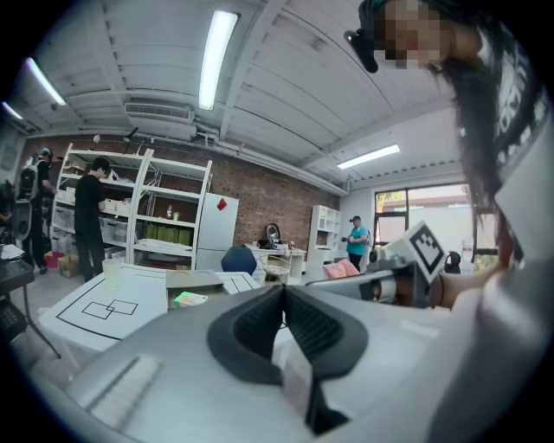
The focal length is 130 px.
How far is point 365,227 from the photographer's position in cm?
321.5

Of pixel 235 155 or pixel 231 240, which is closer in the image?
pixel 231 240

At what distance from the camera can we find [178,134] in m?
1.765

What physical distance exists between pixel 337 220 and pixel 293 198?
1.492m

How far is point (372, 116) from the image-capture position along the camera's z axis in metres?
1.340

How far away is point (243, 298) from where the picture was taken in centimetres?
7.1

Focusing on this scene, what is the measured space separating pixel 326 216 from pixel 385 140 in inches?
86.83

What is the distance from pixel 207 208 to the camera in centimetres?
177.4

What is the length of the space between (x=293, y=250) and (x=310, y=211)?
1.357 meters

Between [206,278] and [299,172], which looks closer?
[206,278]

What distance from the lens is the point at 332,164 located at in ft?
9.511

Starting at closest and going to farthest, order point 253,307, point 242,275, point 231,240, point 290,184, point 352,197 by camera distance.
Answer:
point 253,307 → point 242,275 → point 231,240 → point 290,184 → point 352,197

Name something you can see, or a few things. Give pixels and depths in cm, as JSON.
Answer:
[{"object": "open box", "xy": [194, 280], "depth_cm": 46.8}]

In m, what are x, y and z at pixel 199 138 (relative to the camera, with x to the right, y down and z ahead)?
(-1.554, -1.616, 2.071)

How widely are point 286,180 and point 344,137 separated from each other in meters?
1.599

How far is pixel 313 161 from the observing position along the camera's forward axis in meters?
2.639

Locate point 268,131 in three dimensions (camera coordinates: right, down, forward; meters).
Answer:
(-0.189, -1.656, 2.109)

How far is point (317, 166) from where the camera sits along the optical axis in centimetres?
309.0
